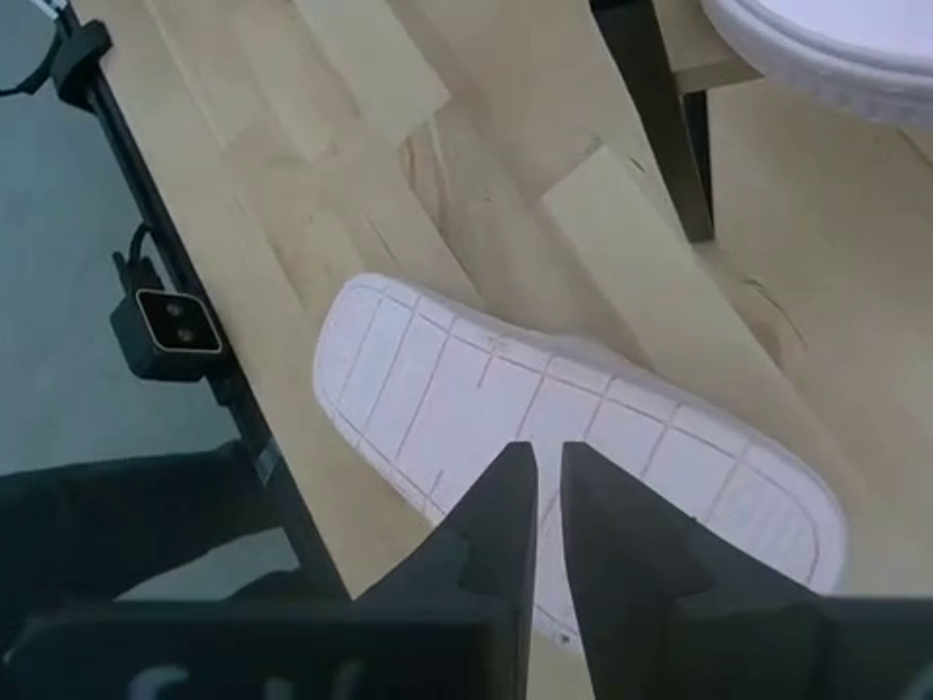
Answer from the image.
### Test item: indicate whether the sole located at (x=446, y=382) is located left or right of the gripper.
Left.

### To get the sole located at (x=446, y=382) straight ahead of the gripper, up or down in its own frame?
Down.

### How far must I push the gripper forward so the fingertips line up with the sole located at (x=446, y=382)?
0.15 m.

